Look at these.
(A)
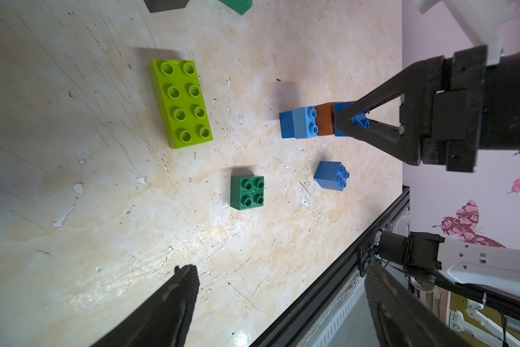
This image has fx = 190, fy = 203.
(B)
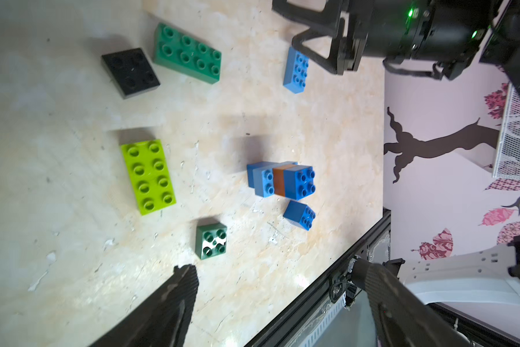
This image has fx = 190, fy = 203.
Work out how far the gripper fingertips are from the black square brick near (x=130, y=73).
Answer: Approximately 19.5 cm.
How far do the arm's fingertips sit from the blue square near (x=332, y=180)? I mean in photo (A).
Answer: Approximately 21.2 cm.
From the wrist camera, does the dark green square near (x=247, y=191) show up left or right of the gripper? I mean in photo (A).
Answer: Left.
